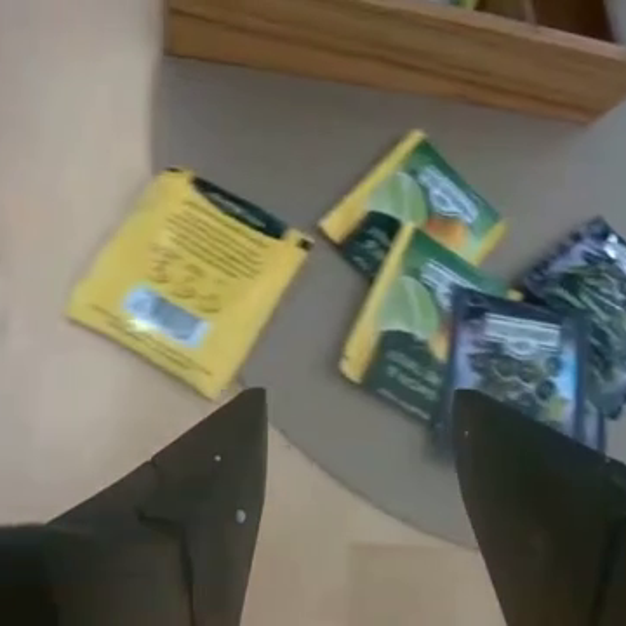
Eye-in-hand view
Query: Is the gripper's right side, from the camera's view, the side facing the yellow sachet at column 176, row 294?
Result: no
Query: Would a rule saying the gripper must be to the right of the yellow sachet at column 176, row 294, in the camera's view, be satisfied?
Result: yes
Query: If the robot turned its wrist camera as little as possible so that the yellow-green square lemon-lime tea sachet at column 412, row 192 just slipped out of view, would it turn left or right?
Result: left
